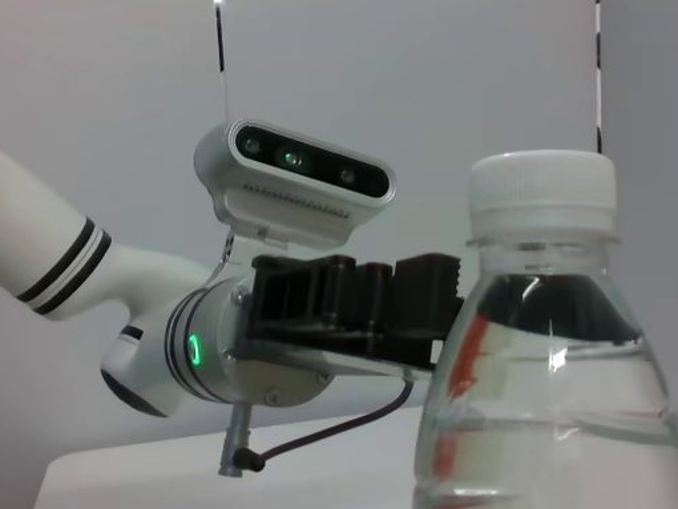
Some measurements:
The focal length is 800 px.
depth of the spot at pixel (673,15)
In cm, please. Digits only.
73.6

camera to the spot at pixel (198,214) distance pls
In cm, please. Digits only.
82.0

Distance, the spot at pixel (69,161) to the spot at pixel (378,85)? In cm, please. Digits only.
31.6

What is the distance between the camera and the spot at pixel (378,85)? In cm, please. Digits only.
83.1

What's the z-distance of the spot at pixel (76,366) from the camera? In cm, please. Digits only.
78.3

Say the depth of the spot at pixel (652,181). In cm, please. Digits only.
79.0

